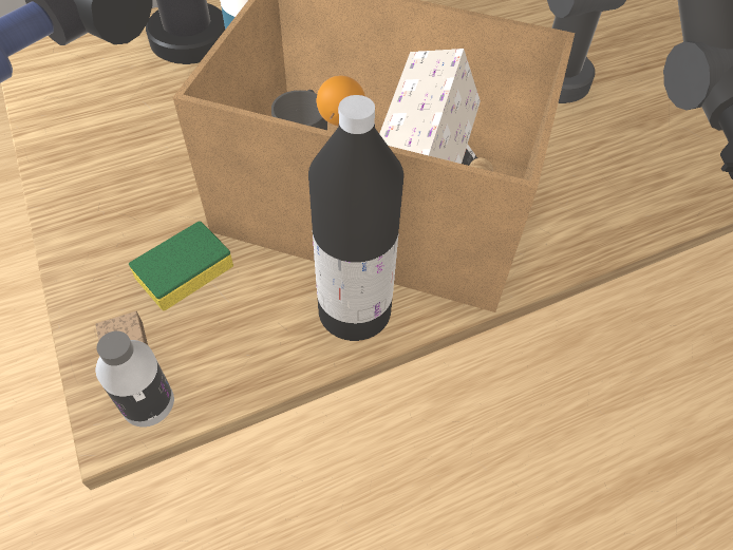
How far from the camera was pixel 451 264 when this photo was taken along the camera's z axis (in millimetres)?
747

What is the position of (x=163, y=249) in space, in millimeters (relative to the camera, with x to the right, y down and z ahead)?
(-246, -31, 798)

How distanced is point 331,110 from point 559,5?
1.239 ft

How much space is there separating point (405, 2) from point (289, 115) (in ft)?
0.697

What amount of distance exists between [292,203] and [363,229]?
0.584ft

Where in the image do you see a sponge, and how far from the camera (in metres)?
[181,265], 0.785 metres

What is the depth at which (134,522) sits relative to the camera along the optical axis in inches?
52.92

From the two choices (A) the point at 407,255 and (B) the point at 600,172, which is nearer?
(A) the point at 407,255

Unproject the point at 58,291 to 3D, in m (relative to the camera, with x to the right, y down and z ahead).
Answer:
(-0.372, 0.020, 0.799)

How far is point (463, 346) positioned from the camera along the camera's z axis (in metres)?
1.593

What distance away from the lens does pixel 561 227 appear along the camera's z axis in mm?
874

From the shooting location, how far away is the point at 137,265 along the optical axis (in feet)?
2.572

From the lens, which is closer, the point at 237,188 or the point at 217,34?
the point at 237,188

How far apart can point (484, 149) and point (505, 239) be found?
0.285m

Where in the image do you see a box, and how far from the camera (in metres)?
(433, 106), 0.730 metres

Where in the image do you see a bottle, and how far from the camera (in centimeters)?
[133,379], 62.9 centimeters

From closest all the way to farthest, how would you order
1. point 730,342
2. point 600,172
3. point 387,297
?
point 387,297 < point 600,172 < point 730,342

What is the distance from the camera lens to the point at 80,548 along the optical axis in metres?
1.314

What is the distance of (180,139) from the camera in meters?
0.954

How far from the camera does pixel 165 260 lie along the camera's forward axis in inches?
31.07
